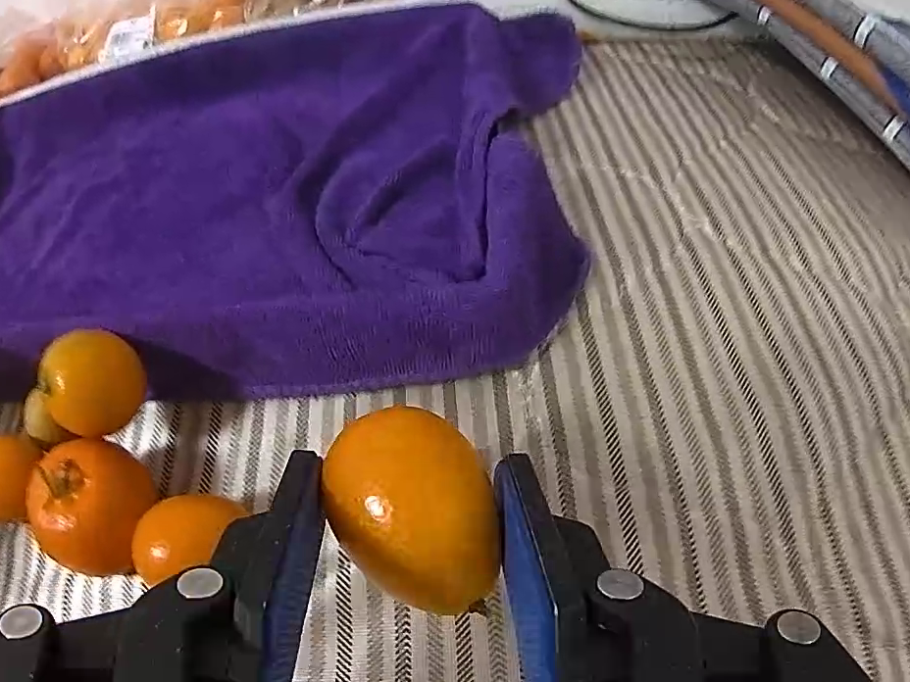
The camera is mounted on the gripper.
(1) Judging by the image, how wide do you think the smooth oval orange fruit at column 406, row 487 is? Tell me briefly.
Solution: Something like 29 mm.
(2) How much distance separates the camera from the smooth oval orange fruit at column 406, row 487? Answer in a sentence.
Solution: The camera is 101 mm from the smooth oval orange fruit at column 406, row 487.
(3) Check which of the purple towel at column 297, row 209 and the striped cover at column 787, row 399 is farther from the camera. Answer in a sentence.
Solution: The purple towel sits farther back.
